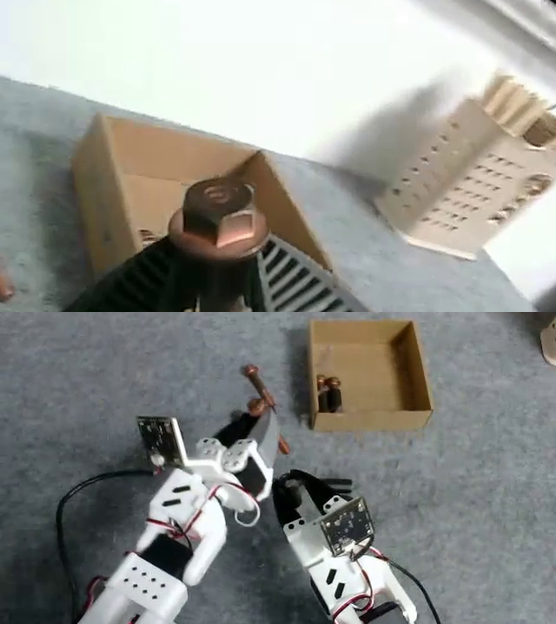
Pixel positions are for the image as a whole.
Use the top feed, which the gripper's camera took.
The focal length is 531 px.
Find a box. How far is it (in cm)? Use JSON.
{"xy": [110, 198], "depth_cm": 32.5}
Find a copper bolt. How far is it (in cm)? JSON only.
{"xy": [218, 217], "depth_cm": 10.9}
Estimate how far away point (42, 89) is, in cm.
45.7
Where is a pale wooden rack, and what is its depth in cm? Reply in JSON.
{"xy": [474, 176], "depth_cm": 53.7}
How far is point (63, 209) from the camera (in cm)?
35.8
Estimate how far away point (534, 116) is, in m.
0.574
